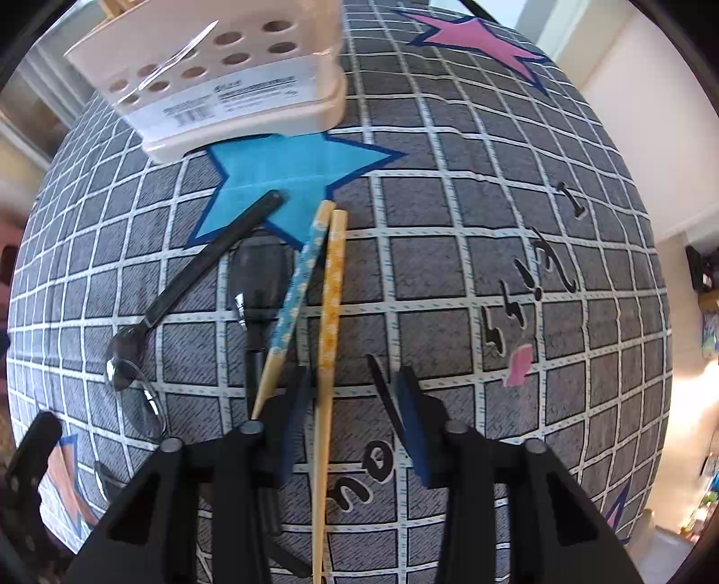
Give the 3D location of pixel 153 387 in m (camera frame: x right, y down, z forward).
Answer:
(-0.113, 0.046, 0.123)

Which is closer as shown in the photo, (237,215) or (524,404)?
(524,404)

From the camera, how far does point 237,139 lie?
15.2cm

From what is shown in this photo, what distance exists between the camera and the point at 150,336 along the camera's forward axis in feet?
0.422

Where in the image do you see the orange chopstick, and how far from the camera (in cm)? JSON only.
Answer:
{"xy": [330, 309], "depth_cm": 12.4}

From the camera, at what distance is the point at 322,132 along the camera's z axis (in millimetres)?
152

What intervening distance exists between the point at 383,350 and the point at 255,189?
114 mm

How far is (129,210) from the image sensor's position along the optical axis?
0.144 m

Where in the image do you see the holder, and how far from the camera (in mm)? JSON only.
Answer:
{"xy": [234, 85], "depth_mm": 104}

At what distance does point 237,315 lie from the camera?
5.14 inches

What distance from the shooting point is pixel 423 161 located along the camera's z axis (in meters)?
0.146

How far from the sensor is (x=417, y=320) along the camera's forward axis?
0.426 ft

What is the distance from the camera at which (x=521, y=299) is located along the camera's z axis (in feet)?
0.429

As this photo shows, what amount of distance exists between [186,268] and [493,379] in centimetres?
17.5

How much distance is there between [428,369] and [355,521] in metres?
0.090

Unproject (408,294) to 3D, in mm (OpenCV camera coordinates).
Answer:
(27, -6, 132)

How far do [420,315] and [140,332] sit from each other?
0.158 m
